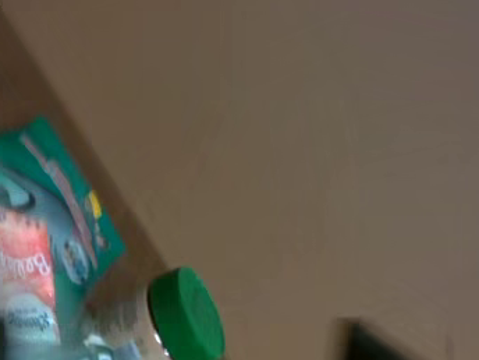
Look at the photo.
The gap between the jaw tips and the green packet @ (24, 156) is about 244 millimeters.
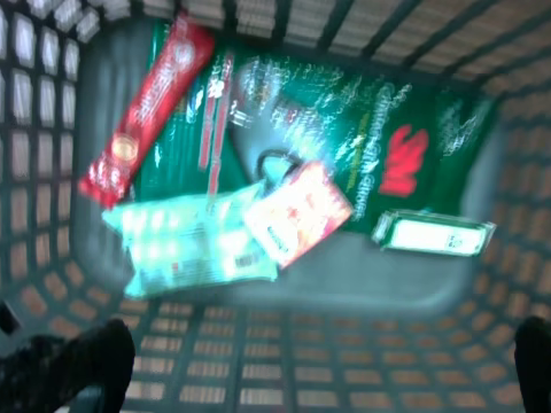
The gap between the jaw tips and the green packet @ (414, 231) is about 237 millimeters.
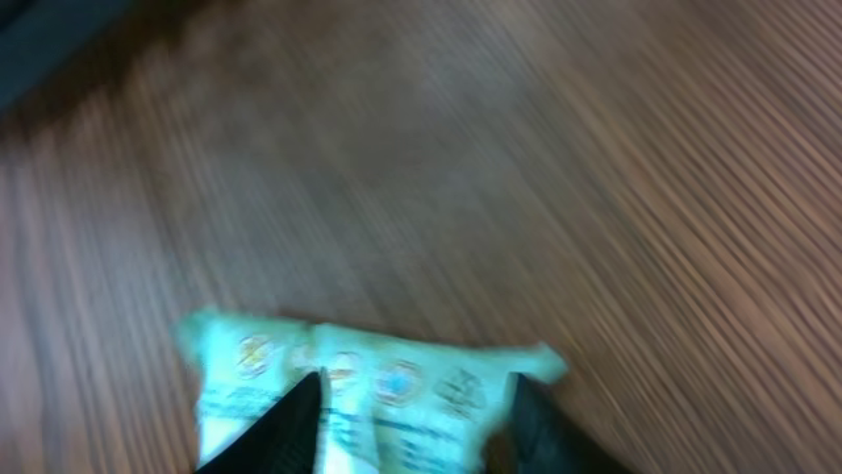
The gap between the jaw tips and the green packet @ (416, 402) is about 35 millimeters.
